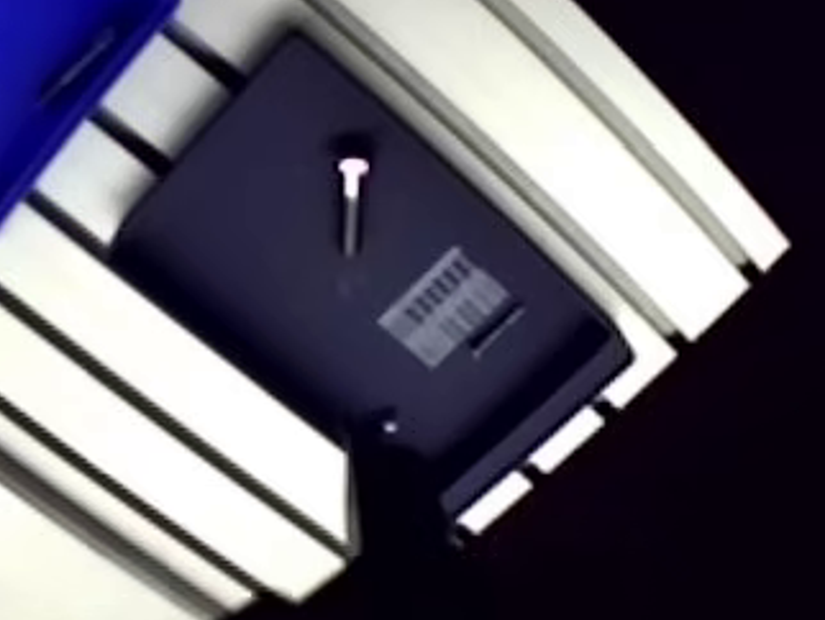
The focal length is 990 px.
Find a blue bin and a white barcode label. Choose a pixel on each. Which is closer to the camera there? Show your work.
Blue bin: at (8, 6), depth ≈ 39.5 cm
White barcode label: at (444, 311), depth ≈ 44.4 cm
Comparison: 39.5 < 44.4
Closer: blue bin
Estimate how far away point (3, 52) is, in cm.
40.4
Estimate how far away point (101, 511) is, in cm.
50.6
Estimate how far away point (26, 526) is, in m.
0.497
